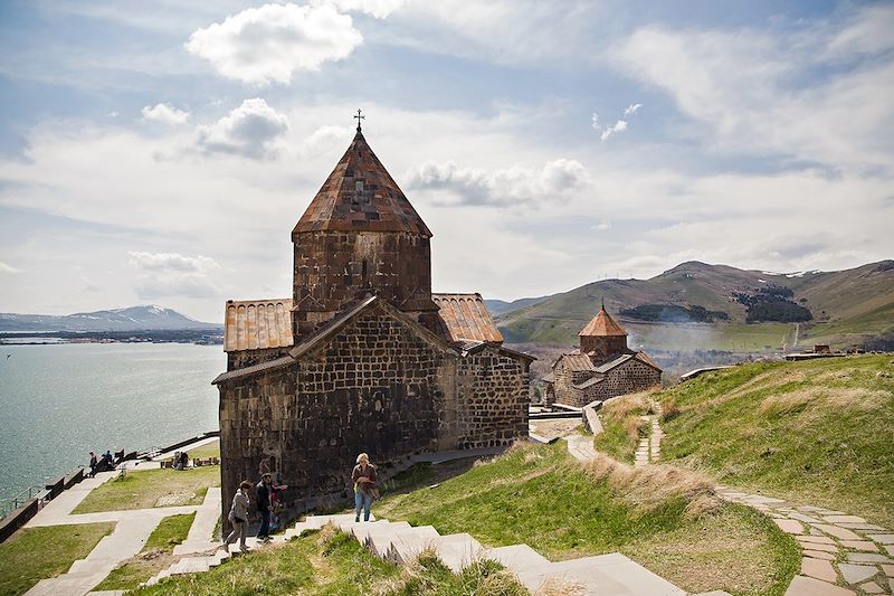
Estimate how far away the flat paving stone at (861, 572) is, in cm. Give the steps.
Opposite edges: (838, 568), (879, 571)
Actual size ~ 32.7 cm
Apparent size = sqrt((879 - 838)**2 + (571 - 568)**2) = 41 px
Focal length ~ 650 px
Distance from the camera = focal length * actual size / apparent size = 650 * 32.7 / 41 = 518.4 cm
